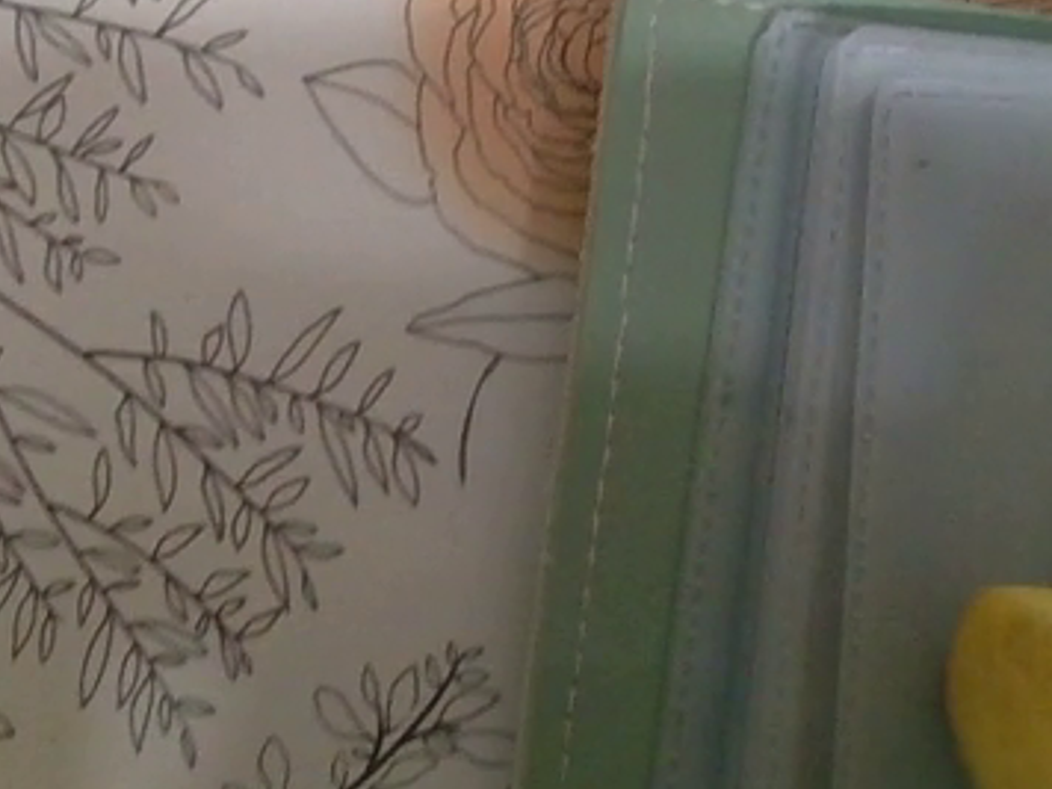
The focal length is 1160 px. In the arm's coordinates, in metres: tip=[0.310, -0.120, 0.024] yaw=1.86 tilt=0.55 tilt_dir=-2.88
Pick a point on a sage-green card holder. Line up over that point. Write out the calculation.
Sage-green card holder: pixel (737, 743)
Spot straight below the gripper: (396, 618)
Error right in the picture ≈ 0.028 m
Error up in the picture ≈ -0.009 m
Picture right, in the arm's axes = (cos(yaw), sin(yaw)) = (cos(1.86), sin(1.86)) = (-0.285, 0.958)
Picture up, in the arm's axes = (-sin(yaw), cos(yaw)) = (-0.958, -0.285)
Move = error right × picture right + error up × picture up = 0.028 × (-0.285, 0.958) + (-0.009) × (-0.958, -0.285) = (0.001, 0.029) m
Goal = tip + move = (0.310, -0.120) + (0.001, 0.029) = (0.311, -0.091) m
Distance to move = √(0.001² + 0.029²) = 0.029 m
Already lined up (within 0.02 m)? 0.029 ≥ 0.02, so no
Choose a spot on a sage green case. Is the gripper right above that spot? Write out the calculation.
Sage green case: pixel (704, 131)
Spot straight below the gripper: (396, 618)
Error right in the picture ≈ 0.027 m
Error up in the picture ≈ 0.042 m
Picture right, in the arm's axes = (cos(yaw), sin(yaw)) = (cos(1.86), sin(1.86)) = (-0.285, 0.958)
Picture up, in the arm's axes = (-sin(yaw), cos(yaw)) = (-0.958, -0.285)
Move = error right × picture right + error up × picture up = 0.027 × (-0.285, 0.958) + 0.042 × (-0.958, -0.285) = (-0.048, 0.014) m
Goal = tip + move = (0.310, -0.120) + (-0.048, 0.014) = (0.262, -0.106) m
Distance to move = √((-0.048)² + 0.014²) = 0.050 m
Lined up (within 0.02 m)? 0.050 ≥ 0.02, so no
